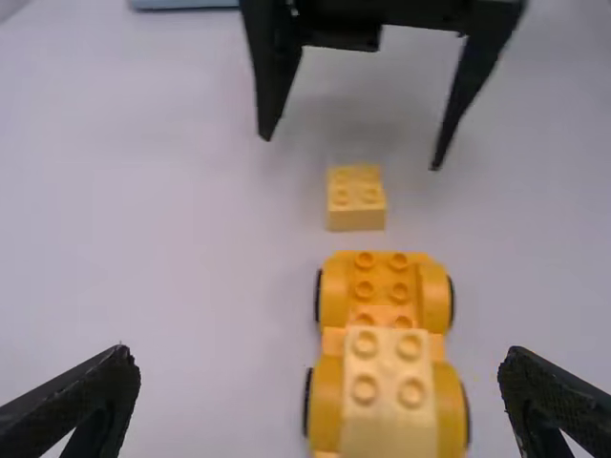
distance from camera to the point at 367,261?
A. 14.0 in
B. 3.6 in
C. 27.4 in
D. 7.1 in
D. 7.1 in

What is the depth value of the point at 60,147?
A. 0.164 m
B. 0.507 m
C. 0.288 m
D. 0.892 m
C. 0.288 m

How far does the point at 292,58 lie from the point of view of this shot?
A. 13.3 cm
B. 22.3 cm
B. 22.3 cm

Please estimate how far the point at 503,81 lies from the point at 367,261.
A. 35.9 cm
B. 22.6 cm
B. 22.6 cm

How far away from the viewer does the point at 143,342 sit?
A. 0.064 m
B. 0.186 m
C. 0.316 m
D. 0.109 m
B. 0.186 m

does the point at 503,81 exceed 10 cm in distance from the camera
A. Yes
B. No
A. Yes

